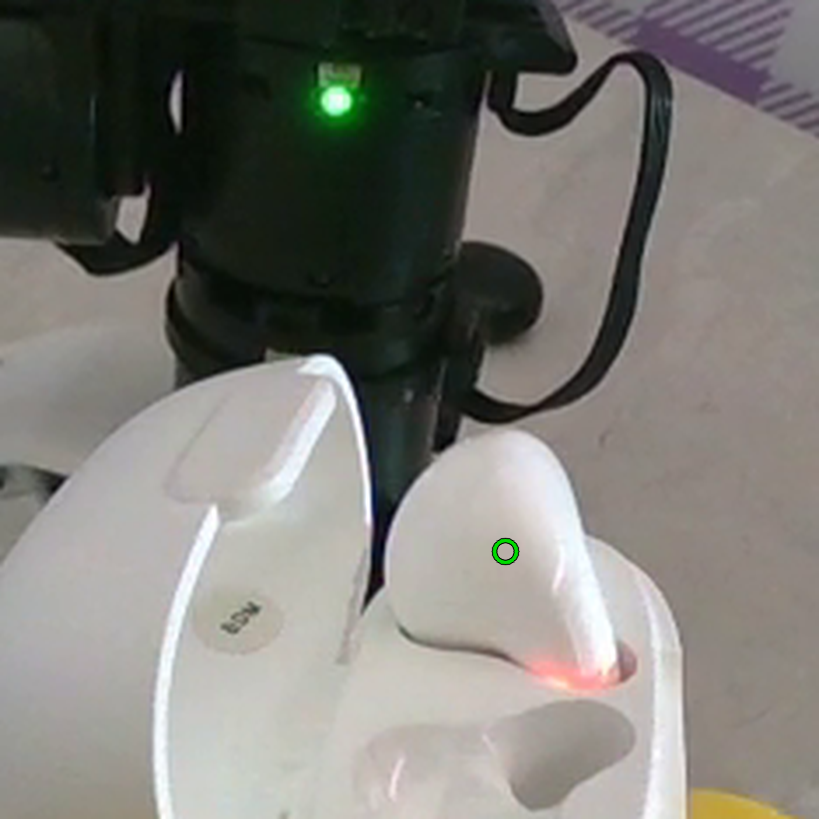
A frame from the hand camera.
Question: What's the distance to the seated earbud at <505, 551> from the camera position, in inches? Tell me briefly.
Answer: Maybe 3.4 inches.

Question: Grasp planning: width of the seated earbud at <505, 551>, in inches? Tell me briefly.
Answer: It measures about 0.5 inches.

